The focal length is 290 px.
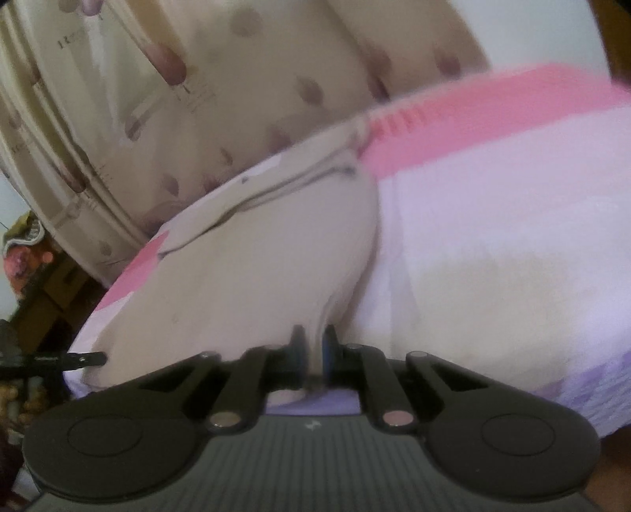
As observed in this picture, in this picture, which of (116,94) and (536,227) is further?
(116,94)

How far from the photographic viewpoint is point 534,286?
0.125 meters

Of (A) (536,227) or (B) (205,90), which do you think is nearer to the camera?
(A) (536,227)

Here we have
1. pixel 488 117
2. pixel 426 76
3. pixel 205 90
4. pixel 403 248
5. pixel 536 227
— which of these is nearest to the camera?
pixel 536 227

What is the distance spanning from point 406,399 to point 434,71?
0.619 metres

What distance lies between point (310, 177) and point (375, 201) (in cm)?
13.2

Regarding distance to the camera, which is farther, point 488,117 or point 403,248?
point 488,117

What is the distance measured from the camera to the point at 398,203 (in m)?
0.251

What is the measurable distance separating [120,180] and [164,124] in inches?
9.81

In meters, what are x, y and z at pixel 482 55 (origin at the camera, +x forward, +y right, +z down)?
(0.411, 0.341, -0.427)

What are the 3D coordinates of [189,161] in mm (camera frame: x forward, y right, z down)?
(741, -360, -291)

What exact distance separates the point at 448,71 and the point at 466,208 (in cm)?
46.0

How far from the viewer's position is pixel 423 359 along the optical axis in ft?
0.278

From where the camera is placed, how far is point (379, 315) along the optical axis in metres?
0.173

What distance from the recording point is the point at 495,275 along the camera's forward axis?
5.70 inches

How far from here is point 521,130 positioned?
23.1 cm

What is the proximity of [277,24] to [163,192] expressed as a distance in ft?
1.979

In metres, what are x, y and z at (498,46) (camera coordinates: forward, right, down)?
(0.386, 0.376, -0.448)

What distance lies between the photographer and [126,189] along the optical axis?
2.552 ft

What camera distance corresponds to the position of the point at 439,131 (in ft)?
1.060

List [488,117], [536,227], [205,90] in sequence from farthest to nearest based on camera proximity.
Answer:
1. [205,90]
2. [488,117]
3. [536,227]

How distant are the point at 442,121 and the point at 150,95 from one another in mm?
723

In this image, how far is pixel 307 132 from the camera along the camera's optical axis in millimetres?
638
